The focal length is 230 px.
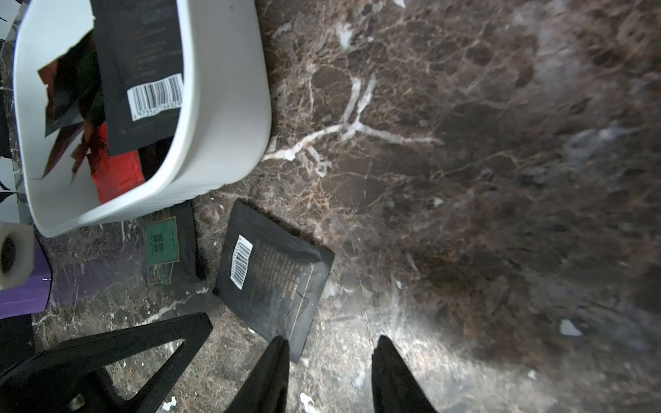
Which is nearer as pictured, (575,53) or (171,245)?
(575,53)

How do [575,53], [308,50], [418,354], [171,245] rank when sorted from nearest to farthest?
[575,53] < [418,354] < [308,50] < [171,245]

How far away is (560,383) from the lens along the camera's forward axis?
94mm

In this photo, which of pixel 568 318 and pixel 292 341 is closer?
pixel 568 318

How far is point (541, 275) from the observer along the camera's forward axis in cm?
9.5

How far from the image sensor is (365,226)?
0.13 metres

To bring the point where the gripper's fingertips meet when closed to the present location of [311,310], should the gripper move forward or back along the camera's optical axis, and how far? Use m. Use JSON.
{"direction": "forward", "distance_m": 0.053}

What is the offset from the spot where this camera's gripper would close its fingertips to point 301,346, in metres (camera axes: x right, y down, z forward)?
(-0.018, 0.032, 0.058)

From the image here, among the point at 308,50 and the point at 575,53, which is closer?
the point at 575,53

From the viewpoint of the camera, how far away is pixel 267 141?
148 millimetres

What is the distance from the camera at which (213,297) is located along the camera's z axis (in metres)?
0.19

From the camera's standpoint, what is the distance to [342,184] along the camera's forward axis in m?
0.14

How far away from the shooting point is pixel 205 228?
19.1 centimetres

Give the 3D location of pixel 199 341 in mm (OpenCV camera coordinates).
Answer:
(-83, 78, 150)

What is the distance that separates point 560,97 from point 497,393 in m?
0.12

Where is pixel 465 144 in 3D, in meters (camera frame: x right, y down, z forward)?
(0.063, -0.028, 0.105)

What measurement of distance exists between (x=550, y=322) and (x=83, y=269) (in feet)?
1.58

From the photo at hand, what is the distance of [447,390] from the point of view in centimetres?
11.4

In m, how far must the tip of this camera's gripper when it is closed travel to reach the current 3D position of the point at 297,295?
0.06

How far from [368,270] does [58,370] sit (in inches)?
5.95

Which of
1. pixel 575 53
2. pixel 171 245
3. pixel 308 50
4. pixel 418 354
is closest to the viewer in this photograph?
pixel 575 53

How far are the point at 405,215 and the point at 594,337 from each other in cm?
8.2

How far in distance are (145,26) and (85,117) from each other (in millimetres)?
79

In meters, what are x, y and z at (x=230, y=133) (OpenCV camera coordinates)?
(-0.049, -0.038, 0.119)

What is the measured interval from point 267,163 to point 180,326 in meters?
0.11

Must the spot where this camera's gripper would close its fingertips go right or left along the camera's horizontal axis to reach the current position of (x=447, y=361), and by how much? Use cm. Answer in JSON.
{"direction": "right", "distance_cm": 5.8}

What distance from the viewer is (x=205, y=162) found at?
11.7cm
